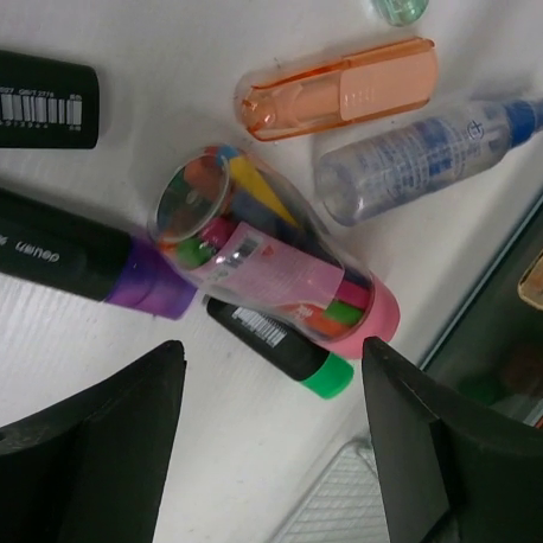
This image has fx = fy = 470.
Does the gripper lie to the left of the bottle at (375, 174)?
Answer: yes
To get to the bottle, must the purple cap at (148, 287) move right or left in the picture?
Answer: right
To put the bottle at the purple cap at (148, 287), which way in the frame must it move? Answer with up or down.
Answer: down
